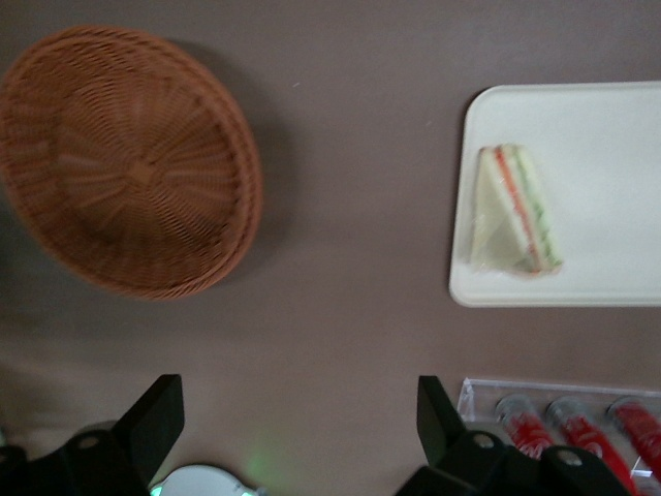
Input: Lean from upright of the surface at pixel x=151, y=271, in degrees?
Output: 36
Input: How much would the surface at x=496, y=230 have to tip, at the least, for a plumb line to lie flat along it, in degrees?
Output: 6
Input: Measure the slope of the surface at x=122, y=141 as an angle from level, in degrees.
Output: 2
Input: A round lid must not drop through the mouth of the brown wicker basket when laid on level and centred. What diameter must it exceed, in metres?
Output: 0.269
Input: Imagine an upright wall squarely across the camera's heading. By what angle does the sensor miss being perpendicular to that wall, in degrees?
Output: 23
